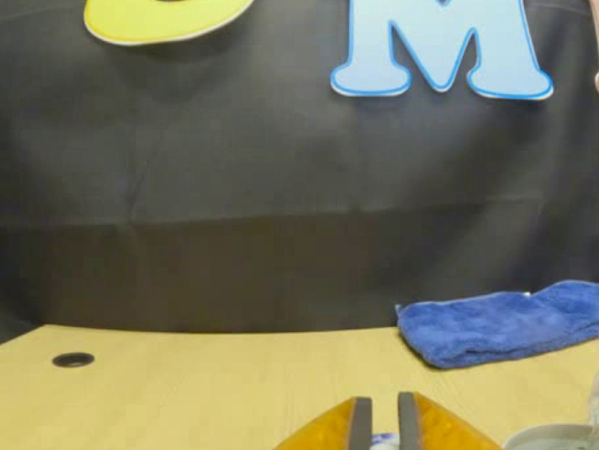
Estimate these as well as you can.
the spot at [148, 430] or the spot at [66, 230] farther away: spot at [66, 230]
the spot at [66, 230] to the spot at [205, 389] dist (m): 0.37
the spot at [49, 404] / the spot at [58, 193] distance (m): 0.37
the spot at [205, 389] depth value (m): 0.41
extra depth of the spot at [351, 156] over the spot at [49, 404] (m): 0.26
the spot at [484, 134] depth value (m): 0.60
